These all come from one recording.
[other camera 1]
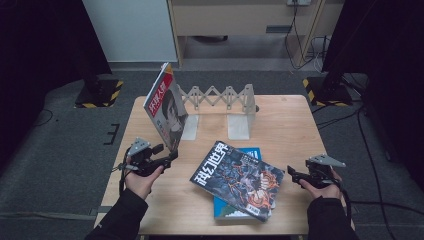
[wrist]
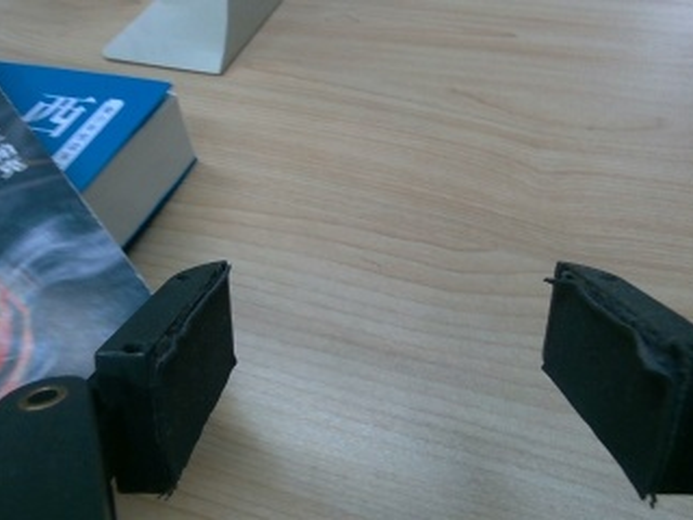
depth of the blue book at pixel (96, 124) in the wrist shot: 173 mm
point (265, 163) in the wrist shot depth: 218 mm
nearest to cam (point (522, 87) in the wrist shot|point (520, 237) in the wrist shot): point (520, 237) in the wrist shot
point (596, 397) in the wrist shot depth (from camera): 78 mm
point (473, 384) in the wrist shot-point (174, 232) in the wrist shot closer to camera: point (473, 384) in the wrist shot
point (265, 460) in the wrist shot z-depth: 144 mm
